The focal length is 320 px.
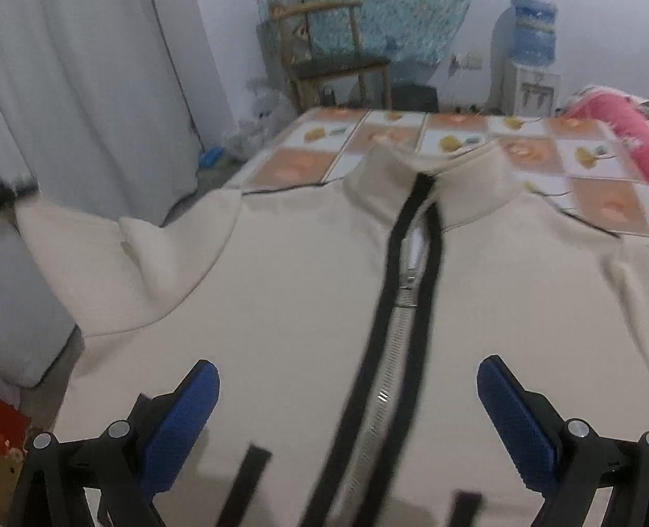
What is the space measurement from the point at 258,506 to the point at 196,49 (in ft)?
5.914

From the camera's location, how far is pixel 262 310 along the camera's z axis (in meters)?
0.236

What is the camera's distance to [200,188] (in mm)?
1477

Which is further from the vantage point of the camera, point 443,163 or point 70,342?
point 70,342

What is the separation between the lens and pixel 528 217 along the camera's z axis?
9.97 inches

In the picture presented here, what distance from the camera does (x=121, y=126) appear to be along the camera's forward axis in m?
1.110

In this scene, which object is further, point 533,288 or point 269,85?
point 269,85

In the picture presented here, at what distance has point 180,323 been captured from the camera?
9.25 inches

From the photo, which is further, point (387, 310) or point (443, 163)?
point (443, 163)

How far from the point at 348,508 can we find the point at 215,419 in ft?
0.330

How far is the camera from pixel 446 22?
4.334 feet

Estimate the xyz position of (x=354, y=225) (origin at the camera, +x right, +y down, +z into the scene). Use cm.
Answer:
(2.7, -3.5, 29.7)

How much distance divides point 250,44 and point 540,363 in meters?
2.026

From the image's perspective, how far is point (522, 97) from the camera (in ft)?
4.309

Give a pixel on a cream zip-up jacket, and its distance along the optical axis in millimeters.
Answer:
(271, 295), 246 millimeters

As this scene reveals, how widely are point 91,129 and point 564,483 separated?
1.492 metres

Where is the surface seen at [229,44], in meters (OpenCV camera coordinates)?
(-0.528, -1.175, 1.385)

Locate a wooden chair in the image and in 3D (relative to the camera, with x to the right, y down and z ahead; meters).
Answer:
(334, 56), at (0.033, -1.047, 1.388)

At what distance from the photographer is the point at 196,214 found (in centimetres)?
33.6

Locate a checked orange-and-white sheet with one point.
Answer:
(401, 139)
